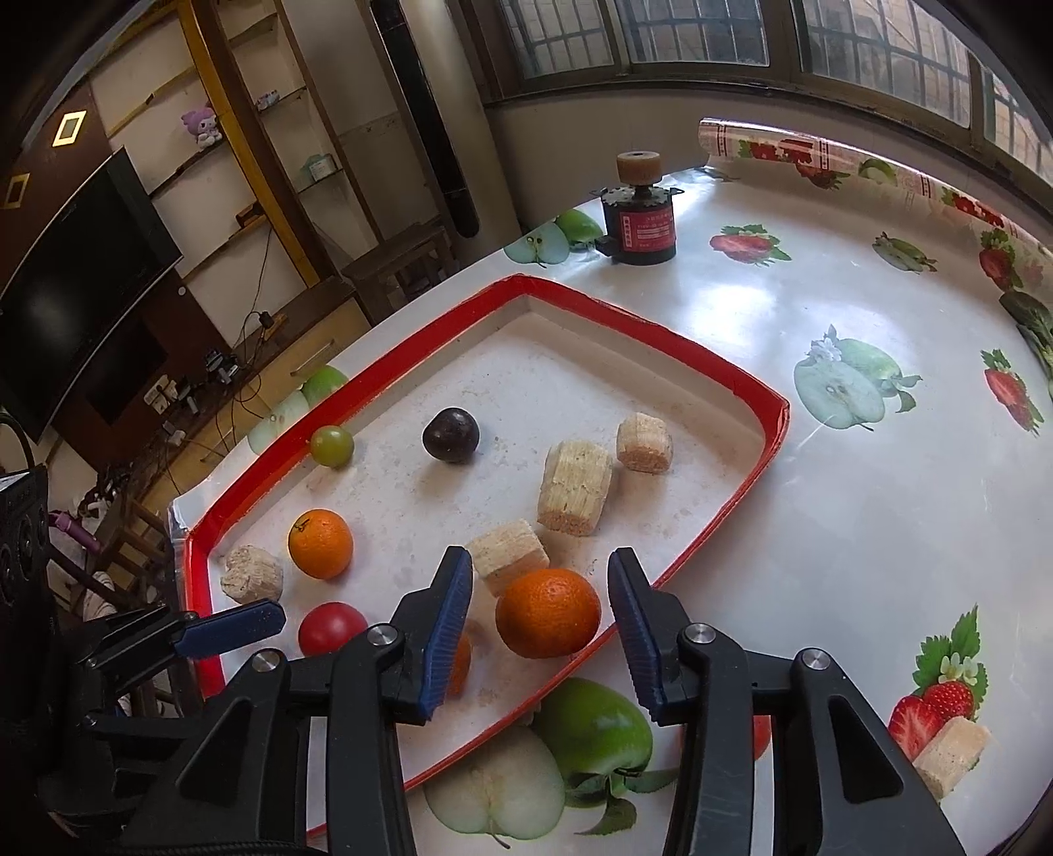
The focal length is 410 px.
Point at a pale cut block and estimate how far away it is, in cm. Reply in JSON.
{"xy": [579, 467], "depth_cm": 16.1}
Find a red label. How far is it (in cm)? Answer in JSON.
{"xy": [645, 230], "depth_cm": 27.1}
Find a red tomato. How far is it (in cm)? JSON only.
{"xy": [334, 622], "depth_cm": 14.2}
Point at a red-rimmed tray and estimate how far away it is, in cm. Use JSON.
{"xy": [546, 363], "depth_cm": 24.1}
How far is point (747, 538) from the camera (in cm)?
15.3
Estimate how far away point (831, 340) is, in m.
0.205
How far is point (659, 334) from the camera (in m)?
0.199
